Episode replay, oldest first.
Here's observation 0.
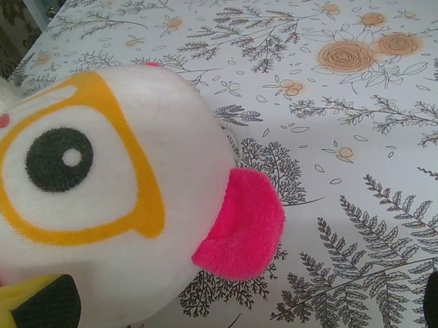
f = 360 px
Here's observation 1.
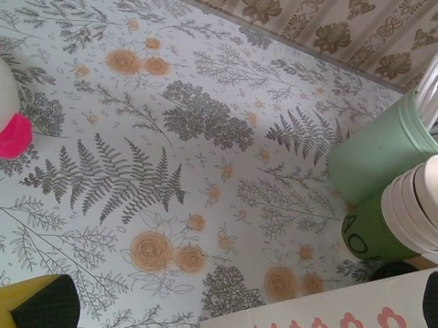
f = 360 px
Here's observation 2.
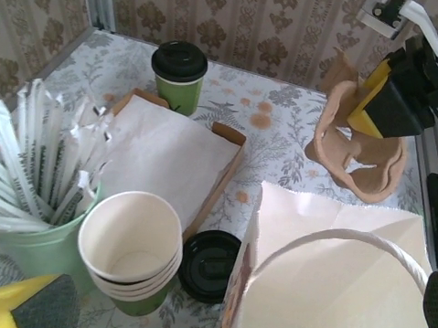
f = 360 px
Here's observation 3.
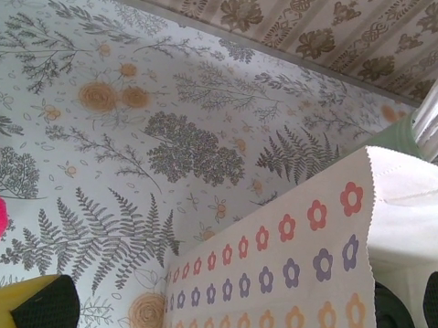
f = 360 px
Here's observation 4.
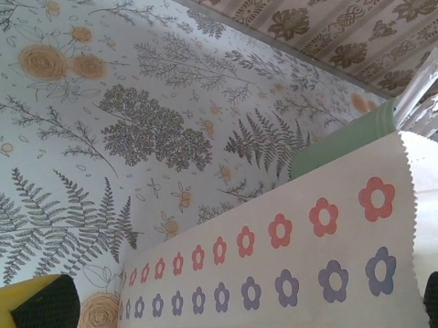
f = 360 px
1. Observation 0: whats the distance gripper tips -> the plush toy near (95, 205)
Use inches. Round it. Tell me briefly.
approx 2 inches
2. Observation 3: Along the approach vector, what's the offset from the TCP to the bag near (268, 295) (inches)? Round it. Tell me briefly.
That'd be 3 inches.
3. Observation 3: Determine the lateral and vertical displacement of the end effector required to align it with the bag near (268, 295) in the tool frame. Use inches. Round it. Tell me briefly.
Slide 0 inches to the right and 3 inches down.
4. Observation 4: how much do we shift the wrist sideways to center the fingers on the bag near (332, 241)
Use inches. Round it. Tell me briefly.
Should be 1 inch to the right.
